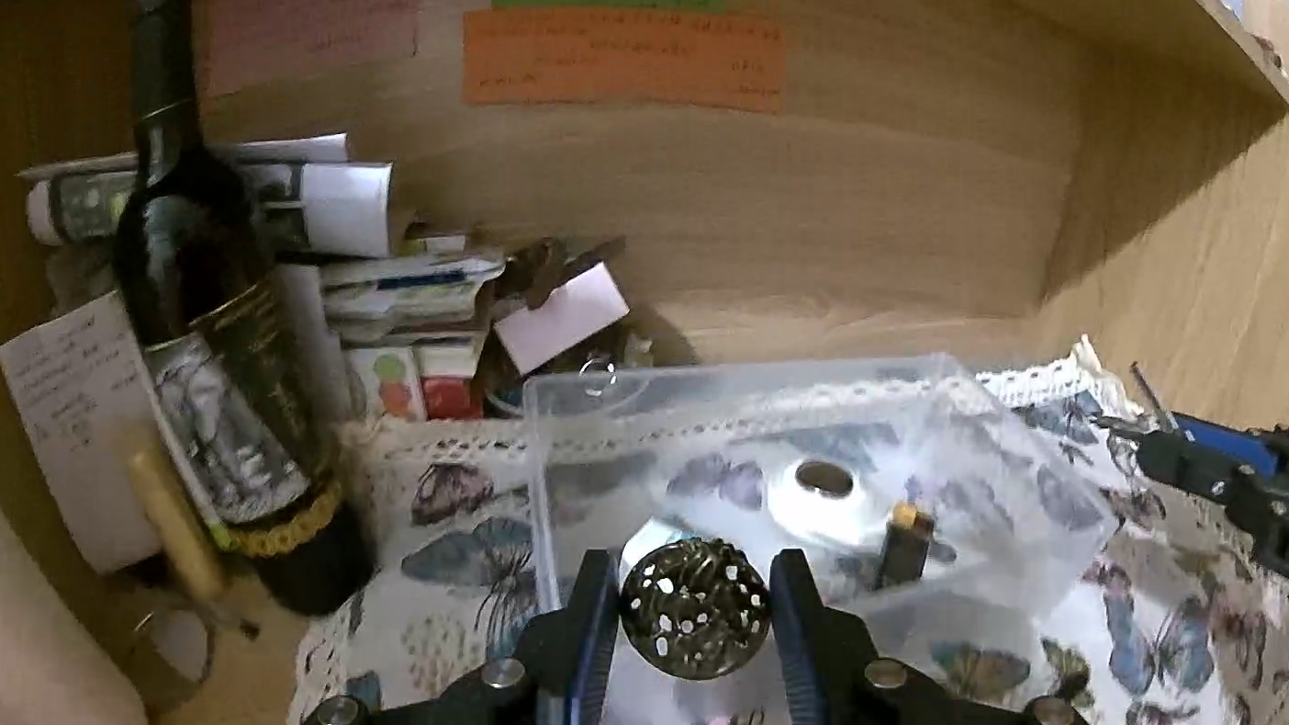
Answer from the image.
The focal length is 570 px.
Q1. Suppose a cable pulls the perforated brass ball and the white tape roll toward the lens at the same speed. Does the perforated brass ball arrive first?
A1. yes

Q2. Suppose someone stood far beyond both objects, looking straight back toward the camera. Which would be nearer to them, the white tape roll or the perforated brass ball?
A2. the white tape roll

